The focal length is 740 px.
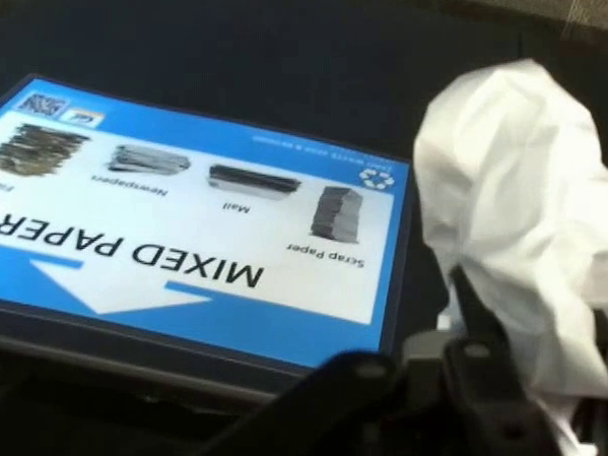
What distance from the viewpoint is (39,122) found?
51.6cm

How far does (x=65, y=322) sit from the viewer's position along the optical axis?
1.233 ft

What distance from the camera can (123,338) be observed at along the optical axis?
14.61 inches

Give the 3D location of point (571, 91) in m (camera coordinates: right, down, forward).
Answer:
(0.256, -0.130, 0.686)

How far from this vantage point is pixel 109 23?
0.661 m

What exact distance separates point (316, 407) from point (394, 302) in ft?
1.009

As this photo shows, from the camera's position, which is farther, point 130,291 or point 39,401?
point 39,401

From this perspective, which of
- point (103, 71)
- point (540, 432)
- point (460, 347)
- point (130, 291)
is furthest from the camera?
point (103, 71)

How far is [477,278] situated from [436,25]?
0.681 meters

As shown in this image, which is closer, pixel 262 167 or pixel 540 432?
pixel 540 432

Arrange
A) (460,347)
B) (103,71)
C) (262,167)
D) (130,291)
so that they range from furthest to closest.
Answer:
(103,71), (262,167), (130,291), (460,347)

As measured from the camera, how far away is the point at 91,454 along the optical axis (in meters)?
0.732

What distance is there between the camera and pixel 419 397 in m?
0.116

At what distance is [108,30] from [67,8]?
52 millimetres

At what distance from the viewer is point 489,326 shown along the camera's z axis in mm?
132

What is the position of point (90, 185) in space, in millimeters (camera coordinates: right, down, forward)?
(-127, -26, 464)

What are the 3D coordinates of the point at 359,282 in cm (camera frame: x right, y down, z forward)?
(3.2, 3.1, 42.1)

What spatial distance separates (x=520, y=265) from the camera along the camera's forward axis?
133mm

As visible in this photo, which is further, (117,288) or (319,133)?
(319,133)

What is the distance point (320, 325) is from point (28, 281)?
148 millimetres

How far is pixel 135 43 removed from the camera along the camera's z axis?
638 millimetres

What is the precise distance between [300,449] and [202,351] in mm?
277

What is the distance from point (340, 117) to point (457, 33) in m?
0.258
